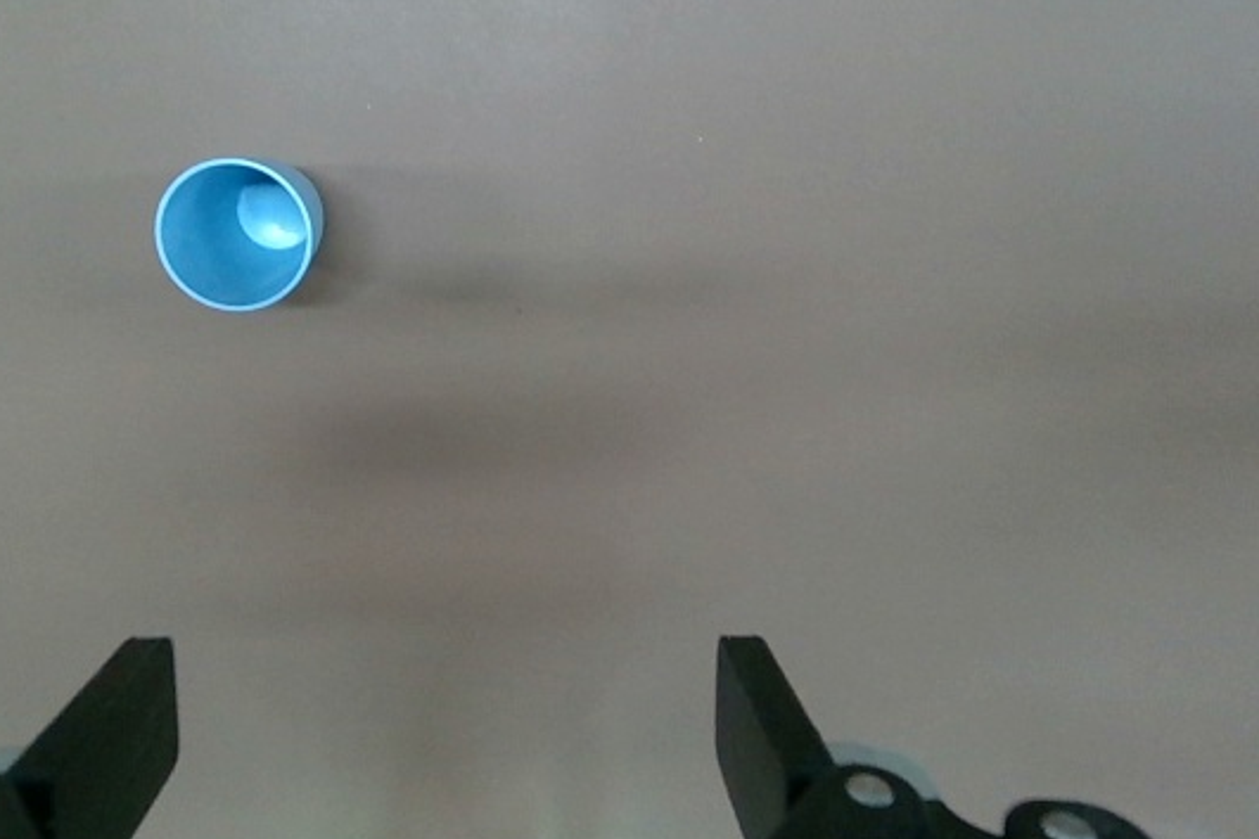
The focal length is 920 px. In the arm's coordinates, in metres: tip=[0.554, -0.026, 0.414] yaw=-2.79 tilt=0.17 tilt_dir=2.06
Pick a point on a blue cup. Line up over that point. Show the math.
Blue cup: pixel (240, 226)
Spot straight below the gripper: (474, 237)
Gap right in the picture ~ -0.143 m
Gap up in the picture ~ 0.011 m
Picture right, in the arm's axes = (cos(yaw), sin(yaw)) = (cos(-2.79), sin(-2.79)) = (-0.939, -0.344)
Picture up, in the arm's axes = (-sin(yaw), cos(yaw)) = (0.344, -0.939)
Move = gap right * picture right + gap up * picture up = -0.143 * (-0.939, -0.344) + 0.011 * (0.344, -0.939) = (0.138, 0.039) m
Goal = tip + move = (0.554, -0.026) + (0.138, 0.039) = (0.692, 0.013) m
Length of the move = sqrt(0.138**2 + 0.039**2) = 0.143 m
Already lined up (within 0.02 m)? 0.143 >= 0.02, so no
